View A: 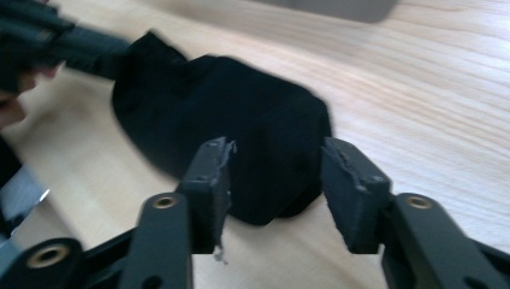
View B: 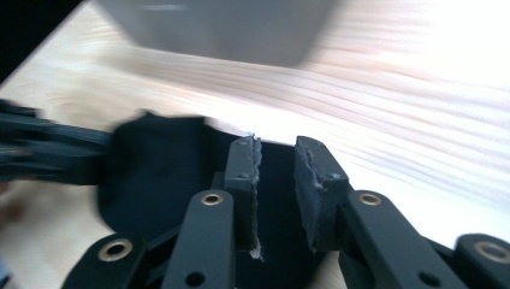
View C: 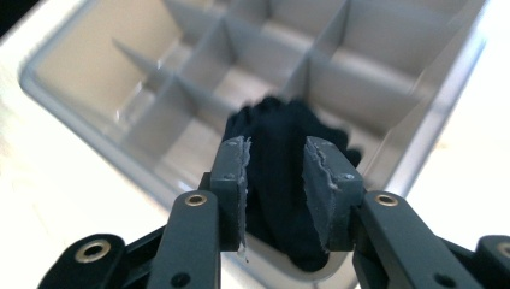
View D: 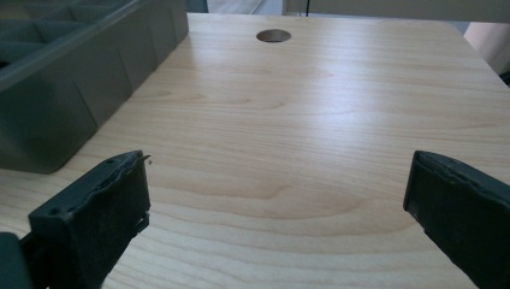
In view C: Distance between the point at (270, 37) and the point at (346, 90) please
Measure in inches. About 2.5 inches.
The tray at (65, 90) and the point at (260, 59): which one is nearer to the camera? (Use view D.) The tray at (65, 90).
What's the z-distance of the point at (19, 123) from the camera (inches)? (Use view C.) About 10.5 inches.
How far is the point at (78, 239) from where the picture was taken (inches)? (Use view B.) About 7.4 inches.
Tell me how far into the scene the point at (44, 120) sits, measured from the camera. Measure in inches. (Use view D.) About 6.9 inches.
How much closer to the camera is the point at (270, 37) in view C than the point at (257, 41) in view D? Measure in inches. 6.7 inches.
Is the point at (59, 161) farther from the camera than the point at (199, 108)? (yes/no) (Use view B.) No.
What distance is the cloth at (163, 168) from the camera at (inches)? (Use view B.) About 6.7 inches.
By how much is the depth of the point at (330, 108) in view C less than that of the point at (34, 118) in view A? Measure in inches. 1.9 inches.
